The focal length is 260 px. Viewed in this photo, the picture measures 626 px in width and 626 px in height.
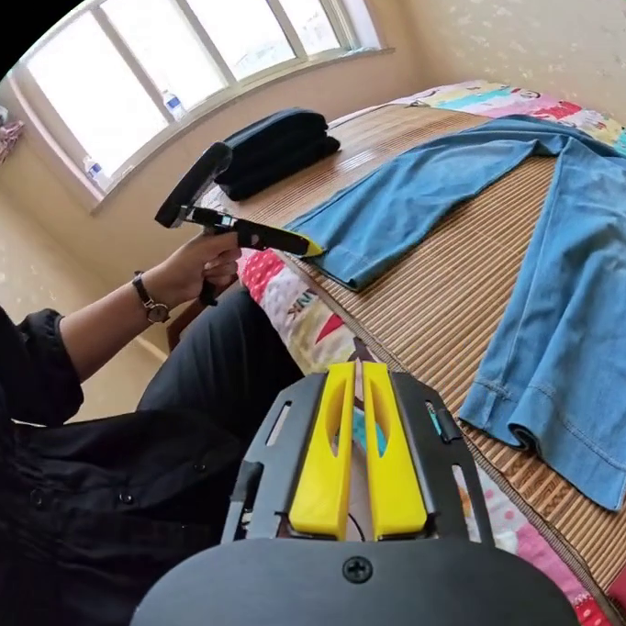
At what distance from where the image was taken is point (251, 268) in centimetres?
51.2

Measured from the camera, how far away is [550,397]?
16.2 centimetres

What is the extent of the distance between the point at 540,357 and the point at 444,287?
0.472ft

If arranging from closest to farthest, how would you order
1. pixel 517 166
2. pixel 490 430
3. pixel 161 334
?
pixel 490 430 < pixel 517 166 < pixel 161 334

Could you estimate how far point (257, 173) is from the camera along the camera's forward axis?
722mm

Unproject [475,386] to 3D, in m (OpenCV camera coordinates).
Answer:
(0.154, 0.065, 0.207)

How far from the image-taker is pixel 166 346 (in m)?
1.601

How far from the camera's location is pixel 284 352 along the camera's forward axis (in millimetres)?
459

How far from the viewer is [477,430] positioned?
191 millimetres

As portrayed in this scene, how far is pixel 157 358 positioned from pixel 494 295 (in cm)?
155.2

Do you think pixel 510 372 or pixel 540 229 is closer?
pixel 510 372

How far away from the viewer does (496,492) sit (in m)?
0.150

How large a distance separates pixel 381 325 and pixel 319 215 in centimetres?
30.7

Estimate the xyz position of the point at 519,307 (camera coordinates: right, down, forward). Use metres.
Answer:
(0.232, -0.018, 0.235)

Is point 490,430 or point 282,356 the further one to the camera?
point 282,356

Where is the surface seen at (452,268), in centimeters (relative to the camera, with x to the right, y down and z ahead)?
(18.3, -6.7, 31.5)

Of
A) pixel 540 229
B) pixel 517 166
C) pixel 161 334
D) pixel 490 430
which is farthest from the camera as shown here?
pixel 161 334

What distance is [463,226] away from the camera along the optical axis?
1.165 ft

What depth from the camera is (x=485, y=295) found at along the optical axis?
0.272 metres

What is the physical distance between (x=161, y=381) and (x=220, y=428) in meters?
0.138

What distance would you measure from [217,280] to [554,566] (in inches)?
19.66

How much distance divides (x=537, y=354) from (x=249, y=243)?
1.205 ft
